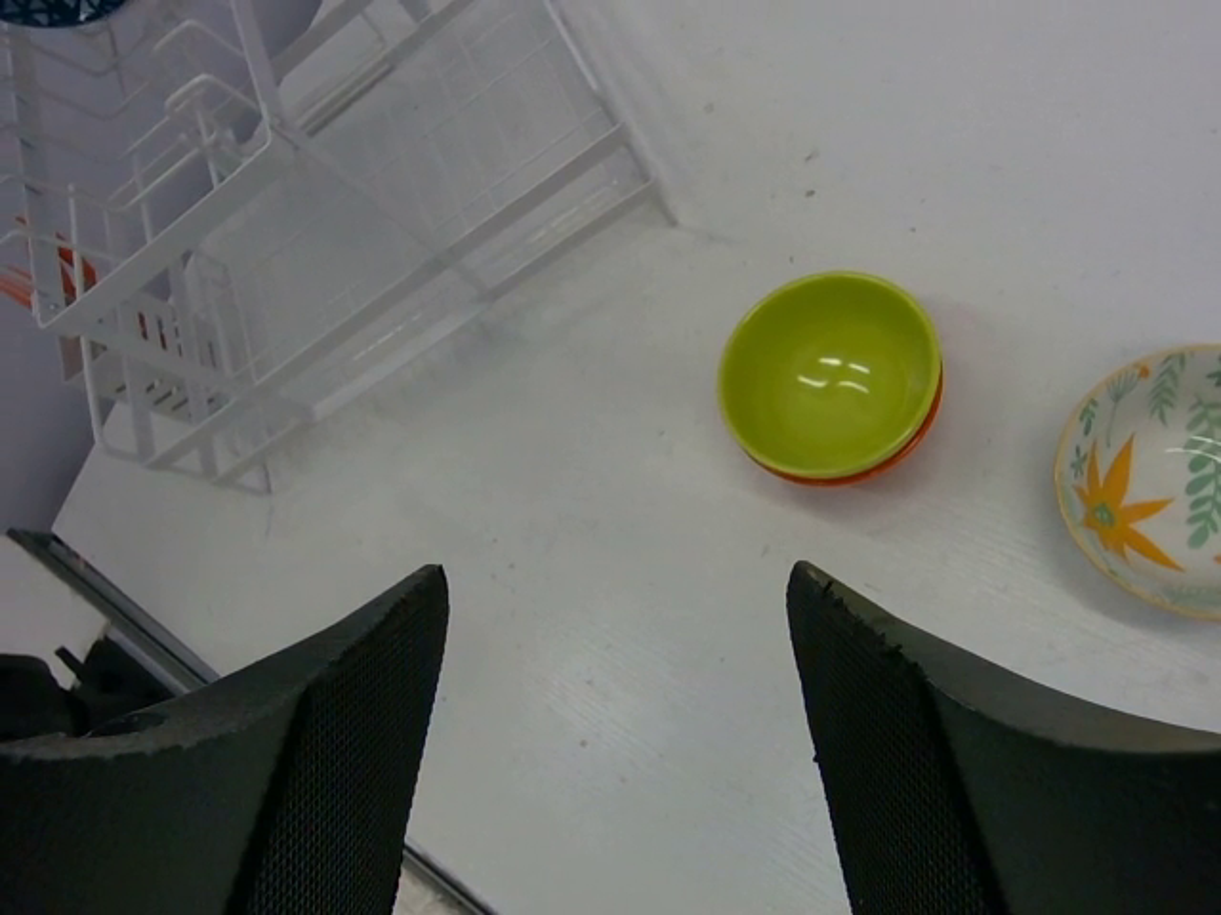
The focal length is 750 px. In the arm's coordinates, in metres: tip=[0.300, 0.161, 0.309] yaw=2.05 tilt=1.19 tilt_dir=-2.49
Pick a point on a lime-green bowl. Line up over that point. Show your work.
Lime-green bowl: at (832, 363)
Spot straight below the gripper: (839, 639)
Error right in the picture: about 0.012 m
Error up in the picture: about 0.147 m
Picture right, in the arm's axes = (cos(yaw), sin(yaw)) = (cos(2.05), sin(2.05)) = (-0.461, 0.887)
Picture up, in the arm's axes = (-sin(yaw), cos(yaw)) = (-0.887, -0.461)
Move = error right * picture right + error up * picture up = 0.012 * (-0.461, 0.887) + 0.147 * (-0.887, -0.461) = (-0.136, -0.057) m
New position = tip + move = (0.300, 0.161) + (-0.136, -0.057) = (0.164, 0.104) m
Length of the move = sqrt((-0.136)^2 + (-0.057)^2) = 0.147 m
Lined up before moving (within 0.02 m)? 0.147 >= 0.02, so no
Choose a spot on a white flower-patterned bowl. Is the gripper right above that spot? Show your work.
White flower-patterned bowl: at (1138, 456)
Spot straight below the gripper: (839, 639)
Error right in the picture: about 0.153 m
Error up in the picture: about 0.084 m
Picture right, in the arm's axes = (cos(yaw), sin(yaw)) = (cos(2.05), sin(2.05)) = (-0.461, 0.887)
Picture up, in the arm's axes = (-sin(yaw), cos(yaw)) = (-0.887, -0.461)
Move = error right * picture right + error up * picture up = 0.153 * (-0.461, 0.887) + 0.084 * (-0.887, -0.461) = (-0.145, 0.097) m
New position = tip + move = (0.300, 0.161) + (-0.145, 0.097) = (0.155, 0.258) m
Length of the move = sqrt((-0.145)^2 + 0.097^2) = 0.174 m
Lined up (within 0.02 m)? 0.174 >= 0.02, so no
